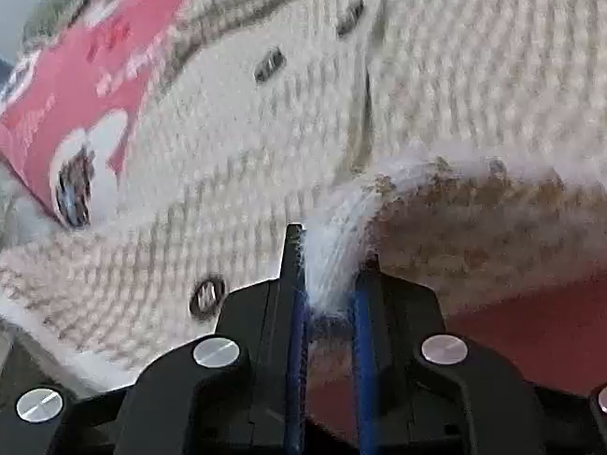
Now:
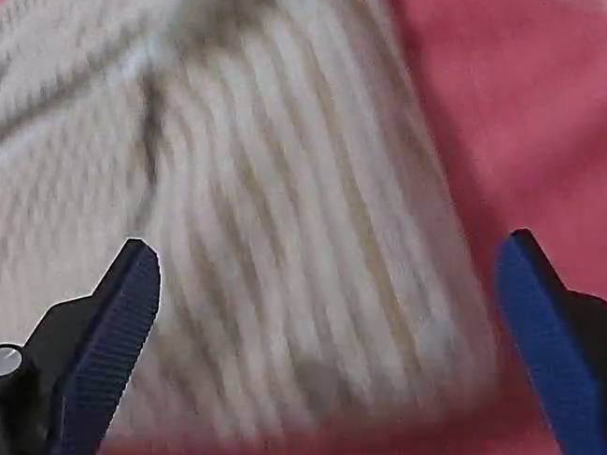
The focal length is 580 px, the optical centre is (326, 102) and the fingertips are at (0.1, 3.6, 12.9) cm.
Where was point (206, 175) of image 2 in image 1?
out of view
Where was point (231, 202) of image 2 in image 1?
out of view
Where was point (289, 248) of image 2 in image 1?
[521, 9]
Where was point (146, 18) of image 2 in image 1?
out of view
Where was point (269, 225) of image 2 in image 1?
out of view
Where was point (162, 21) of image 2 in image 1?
out of view
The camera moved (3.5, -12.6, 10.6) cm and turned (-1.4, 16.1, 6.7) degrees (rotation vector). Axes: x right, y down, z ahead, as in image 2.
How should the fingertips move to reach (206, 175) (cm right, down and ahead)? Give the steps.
Same point in image 1: out of view, so can't triangulate
Depth by eye ≈ 20.1 cm
Right of the camera = (x − centre x) × depth / focal length = (206 − 326) × 20.1 / 580 = -4.2 cm
Down from the camera = (y − centre y) × depth / focal length = (175 − 102) × 20.1 / 580 = 2.5 cm
From the fingertips = (right, down, depth) − fingertips = (-4.2, 2.5, 20.1) − (0.1, 3.6, 12.9) = (-4.3, -1.1, 7.2) cm
If I closed now, would that point be between the fingertips? no
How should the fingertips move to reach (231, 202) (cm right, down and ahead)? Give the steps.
Same point in image 1: out of view, so can't triangulate
Depth by eye ≈ 19.1 cm
Right of the camera = (x − centre x) × depth / focal length = (231 − 326) × 19.1 / 580 = -3.1 cm
Down from the camera = (y − centre y) × depth / focal length = (202 − 102) × 19.1 / 580 = 3.3 cm
From the fingertips = (right, down, depth) − fingertips = (-3.1, 3.3, 19.1) − (0.1, 3.6, 12.9) = (-3.2, -0.3, 6.2) cm
If I closed now, would that point be between the fingertips? no
